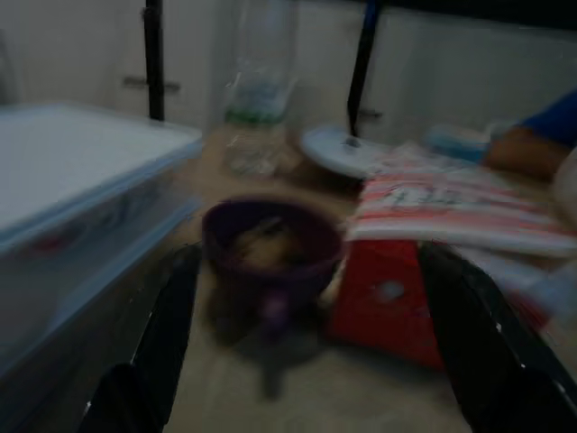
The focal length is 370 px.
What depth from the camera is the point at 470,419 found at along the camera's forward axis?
76mm

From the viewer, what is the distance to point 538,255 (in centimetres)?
20.3

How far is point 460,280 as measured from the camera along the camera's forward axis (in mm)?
84

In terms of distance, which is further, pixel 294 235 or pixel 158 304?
pixel 294 235

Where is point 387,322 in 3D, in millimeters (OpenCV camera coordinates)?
(62, 66, 231)

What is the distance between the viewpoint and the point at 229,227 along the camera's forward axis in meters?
0.293

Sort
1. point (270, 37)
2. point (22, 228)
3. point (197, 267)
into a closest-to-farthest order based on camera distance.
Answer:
point (197, 267) < point (22, 228) < point (270, 37)

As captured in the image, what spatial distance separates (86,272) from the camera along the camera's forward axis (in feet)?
0.661

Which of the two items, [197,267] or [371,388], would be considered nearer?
[197,267]

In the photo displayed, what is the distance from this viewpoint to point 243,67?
44.6 cm

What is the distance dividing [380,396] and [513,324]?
18.3 cm

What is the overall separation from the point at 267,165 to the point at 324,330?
274 millimetres

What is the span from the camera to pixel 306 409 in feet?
0.710

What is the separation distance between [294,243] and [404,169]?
133mm

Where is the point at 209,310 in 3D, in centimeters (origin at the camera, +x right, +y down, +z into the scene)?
(-6.0, 7.1, 27.9)

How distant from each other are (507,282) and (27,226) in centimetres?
23.2

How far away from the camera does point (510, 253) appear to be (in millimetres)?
207

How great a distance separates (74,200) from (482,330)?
18.1cm

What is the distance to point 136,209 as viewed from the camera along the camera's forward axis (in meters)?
0.238

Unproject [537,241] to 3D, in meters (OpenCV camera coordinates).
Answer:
(0.141, 0.014, 0.206)

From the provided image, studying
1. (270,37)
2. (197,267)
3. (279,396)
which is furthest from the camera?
(270,37)

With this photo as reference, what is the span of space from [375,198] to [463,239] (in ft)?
0.253

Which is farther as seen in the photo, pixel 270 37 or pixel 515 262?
pixel 270 37
